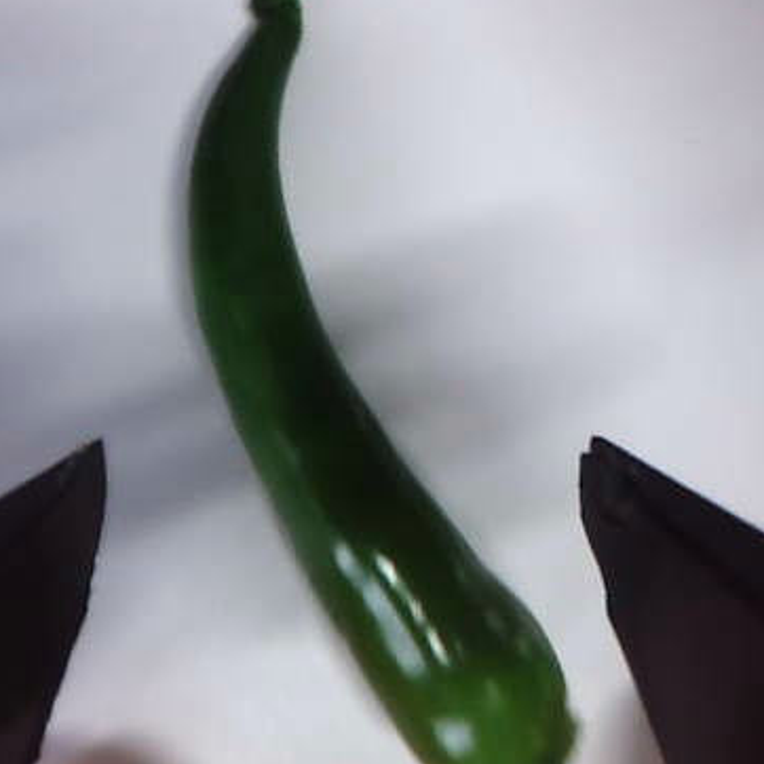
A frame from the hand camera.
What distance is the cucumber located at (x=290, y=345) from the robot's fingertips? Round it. About 2 in.
